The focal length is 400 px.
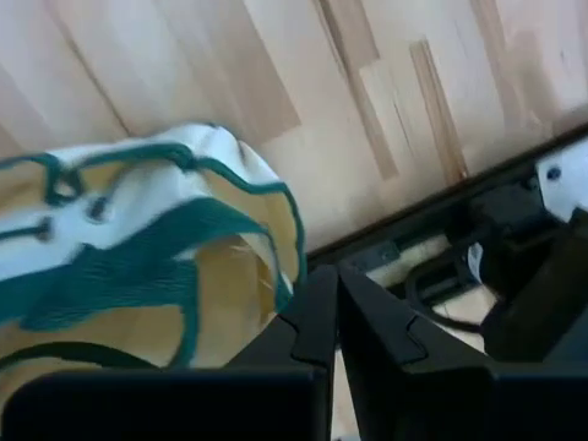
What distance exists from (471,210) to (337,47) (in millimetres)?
125

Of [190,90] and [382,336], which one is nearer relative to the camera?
[382,336]

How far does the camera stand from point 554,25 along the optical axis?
0.232m

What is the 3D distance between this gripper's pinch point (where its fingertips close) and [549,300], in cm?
9.5

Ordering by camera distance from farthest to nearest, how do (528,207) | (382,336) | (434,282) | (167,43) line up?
(434,282), (167,43), (528,207), (382,336)

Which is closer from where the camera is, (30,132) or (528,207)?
(528,207)

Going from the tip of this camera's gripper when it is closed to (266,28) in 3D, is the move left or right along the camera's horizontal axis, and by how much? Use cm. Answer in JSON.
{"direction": "left", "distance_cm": 2.9}

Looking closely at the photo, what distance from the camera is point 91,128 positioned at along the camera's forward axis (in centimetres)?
24.0

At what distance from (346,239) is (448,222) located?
0.070m

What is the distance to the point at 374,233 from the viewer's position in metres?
0.267

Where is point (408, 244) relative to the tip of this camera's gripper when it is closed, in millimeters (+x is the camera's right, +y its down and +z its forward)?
(62, -2, 154)

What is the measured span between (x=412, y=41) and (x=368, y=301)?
0.663 ft

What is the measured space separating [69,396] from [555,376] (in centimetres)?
4.3

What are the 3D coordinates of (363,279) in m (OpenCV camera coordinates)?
(0.016, 0.014, 0.094)

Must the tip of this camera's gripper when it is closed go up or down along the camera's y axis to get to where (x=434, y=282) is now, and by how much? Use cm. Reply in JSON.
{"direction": "down", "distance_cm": 2.6}

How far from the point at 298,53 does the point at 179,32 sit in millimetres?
67

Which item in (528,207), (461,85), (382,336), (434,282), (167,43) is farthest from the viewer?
(434,282)

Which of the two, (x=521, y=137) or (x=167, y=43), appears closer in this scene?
(x=167, y=43)

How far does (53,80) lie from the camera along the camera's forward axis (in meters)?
0.228

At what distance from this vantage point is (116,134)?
242 mm

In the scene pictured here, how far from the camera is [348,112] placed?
246 millimetres

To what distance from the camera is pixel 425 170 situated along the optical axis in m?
0.265

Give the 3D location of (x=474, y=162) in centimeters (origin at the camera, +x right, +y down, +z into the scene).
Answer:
(12.2, -3.9, 26.5)

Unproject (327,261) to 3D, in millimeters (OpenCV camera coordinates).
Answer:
(23, 28, 272)

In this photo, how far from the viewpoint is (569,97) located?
25.1 cm

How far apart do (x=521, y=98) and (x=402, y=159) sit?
8.4cm

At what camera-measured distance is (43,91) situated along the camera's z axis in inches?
9.05
